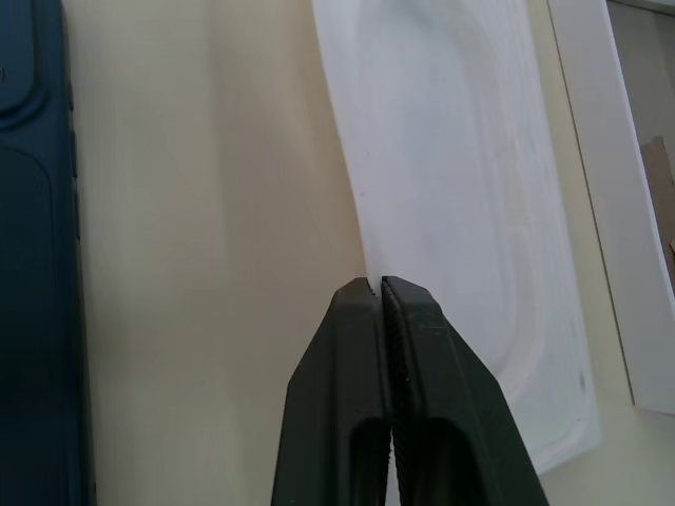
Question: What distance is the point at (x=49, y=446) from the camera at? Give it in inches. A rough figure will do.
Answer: 3 in

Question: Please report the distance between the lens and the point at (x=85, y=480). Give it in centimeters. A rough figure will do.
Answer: 9 cm

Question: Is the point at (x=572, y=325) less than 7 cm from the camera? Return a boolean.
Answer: false

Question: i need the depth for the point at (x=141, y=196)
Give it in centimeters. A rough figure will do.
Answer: 11 cm

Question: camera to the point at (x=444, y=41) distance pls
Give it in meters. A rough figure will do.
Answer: 0.15 m

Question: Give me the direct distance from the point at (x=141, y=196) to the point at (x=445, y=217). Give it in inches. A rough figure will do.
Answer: 4 in

